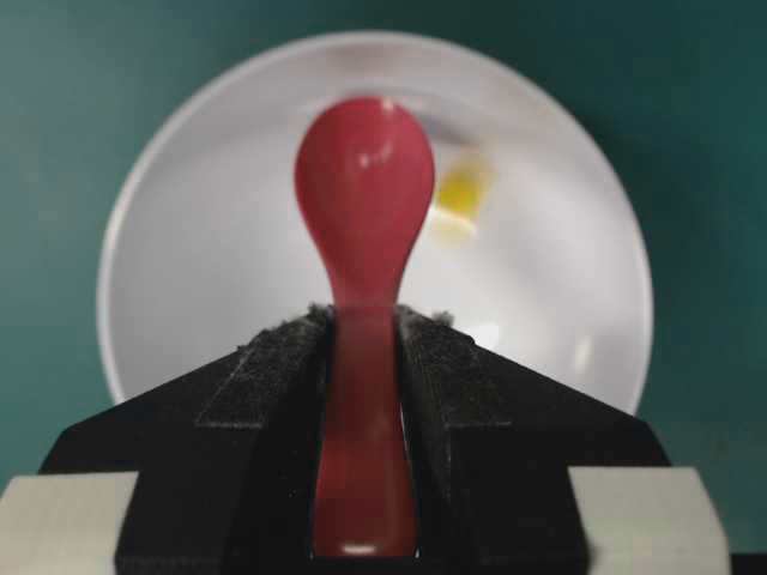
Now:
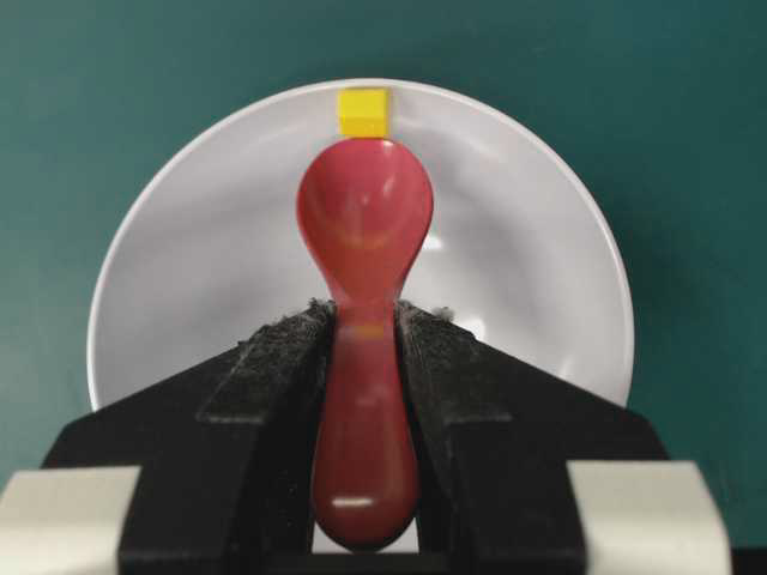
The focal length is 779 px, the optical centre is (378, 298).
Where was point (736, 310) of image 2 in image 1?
[759, 269]
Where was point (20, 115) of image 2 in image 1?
out of view
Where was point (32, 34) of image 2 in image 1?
out of view
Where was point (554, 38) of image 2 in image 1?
out of view
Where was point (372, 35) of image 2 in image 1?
out of view
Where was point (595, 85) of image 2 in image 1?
out of view
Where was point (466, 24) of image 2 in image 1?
out of view
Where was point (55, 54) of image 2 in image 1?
out of view
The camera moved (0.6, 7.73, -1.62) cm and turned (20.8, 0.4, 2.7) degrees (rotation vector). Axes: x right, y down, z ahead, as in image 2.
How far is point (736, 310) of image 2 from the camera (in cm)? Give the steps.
In image 1: (759, 269)
Lens distortion: small
Without the rotation = (759, 269) rotated by (-20.8, -0.4, -2.7) degrees = (776, 541)
Disparity in y = 541 − 310 = 231 px
Pixels from centre = 541 − 298 = 243 px
Depth = (focal length × move down − pixels from centre × move ahead) / disparity = (779 × 7.73 − 243 × (-1.62)) / 231 = (6021.67 − (-393.66)) / 231 = 6415.33 / 231 = 27.8 cm
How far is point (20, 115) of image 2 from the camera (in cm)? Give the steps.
In image 1: out of view, so can't triangulate
Depth by eye ≈ 33.3 cm
